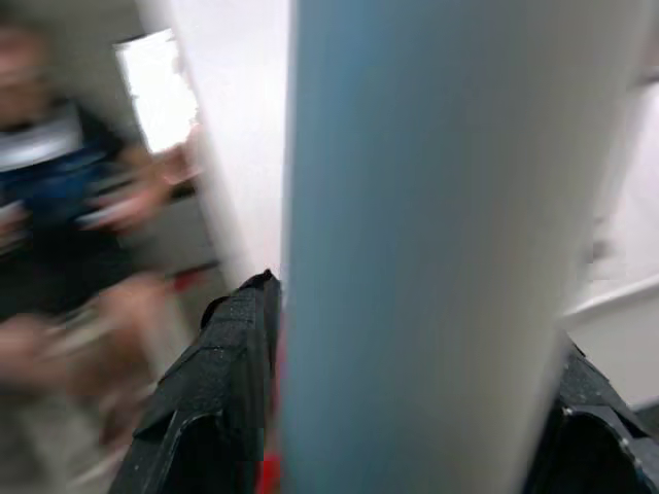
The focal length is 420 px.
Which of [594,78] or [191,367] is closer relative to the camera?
[594,78]

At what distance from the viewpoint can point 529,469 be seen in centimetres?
6.3

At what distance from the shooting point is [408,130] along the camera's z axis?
4.1 centimetres

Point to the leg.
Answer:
[431,248]

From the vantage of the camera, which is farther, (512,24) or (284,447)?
(284,447)

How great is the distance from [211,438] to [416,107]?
53 millimetres

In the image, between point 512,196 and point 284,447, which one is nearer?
point 512,196

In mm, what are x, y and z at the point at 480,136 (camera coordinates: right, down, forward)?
(15, -11, 40)

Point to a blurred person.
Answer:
[50, 206]

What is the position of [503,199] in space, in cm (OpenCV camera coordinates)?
(1.8, -0.5, 4.2)

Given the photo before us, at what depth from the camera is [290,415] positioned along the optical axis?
0.063m

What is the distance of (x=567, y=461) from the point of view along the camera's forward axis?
0.061 meters

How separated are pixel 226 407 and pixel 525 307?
0.142 feet

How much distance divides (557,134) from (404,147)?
0.052 ft

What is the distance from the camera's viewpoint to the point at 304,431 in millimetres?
60

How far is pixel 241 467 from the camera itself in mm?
68

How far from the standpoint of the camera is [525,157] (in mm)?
41

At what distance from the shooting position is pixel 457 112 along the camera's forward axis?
39mm
